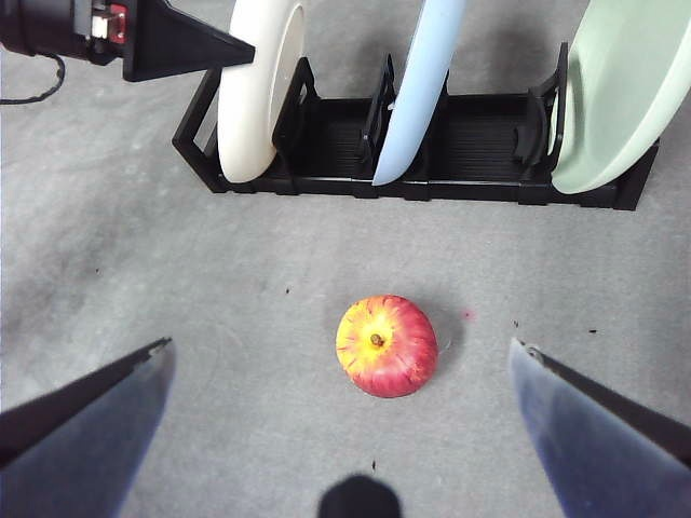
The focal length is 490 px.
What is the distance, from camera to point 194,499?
0.370 m

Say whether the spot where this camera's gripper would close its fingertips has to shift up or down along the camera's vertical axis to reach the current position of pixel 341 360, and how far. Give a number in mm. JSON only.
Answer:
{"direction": "down", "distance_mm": 46}

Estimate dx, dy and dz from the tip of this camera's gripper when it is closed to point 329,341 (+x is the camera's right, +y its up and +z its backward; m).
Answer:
(-0.020, -0.045, -0.272)

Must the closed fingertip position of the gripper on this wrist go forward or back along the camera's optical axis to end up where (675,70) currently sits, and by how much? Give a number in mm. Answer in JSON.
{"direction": "forward", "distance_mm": 127}

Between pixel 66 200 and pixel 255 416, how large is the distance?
14.62 inches

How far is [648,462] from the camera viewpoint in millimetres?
84

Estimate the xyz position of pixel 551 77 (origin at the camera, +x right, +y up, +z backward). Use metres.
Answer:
(0.180, 0.165, -0.448)

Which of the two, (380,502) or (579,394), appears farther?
(380,502)

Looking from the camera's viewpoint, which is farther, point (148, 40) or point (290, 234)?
point (290, 234)

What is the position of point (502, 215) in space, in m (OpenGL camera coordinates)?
(0.129, 0.037, -0.425)

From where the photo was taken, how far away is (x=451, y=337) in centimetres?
38.4

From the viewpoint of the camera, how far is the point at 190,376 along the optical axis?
42.0cm

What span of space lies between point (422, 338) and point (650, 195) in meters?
0.235

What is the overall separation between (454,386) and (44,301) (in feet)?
1.378

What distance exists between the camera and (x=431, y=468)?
0.342 meters

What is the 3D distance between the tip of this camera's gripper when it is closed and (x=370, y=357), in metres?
0.200

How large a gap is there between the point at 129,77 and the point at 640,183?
0.369 meters

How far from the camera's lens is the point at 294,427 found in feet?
1.243

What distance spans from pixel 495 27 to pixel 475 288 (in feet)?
1.046

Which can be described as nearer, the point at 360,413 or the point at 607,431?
the point at 607,431

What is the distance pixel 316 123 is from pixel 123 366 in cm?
45.2

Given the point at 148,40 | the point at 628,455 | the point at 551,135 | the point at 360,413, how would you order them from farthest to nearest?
the point at 551,135
the point at 360,413
the point at 148,40
the point at 628,455

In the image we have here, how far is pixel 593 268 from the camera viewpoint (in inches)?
15.07

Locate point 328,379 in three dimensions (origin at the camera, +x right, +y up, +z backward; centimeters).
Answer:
(-2.0, -9.8, -39.1)

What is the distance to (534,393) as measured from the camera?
0.120 meters

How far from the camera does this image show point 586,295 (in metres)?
0.374

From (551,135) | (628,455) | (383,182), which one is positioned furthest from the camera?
(551,135)
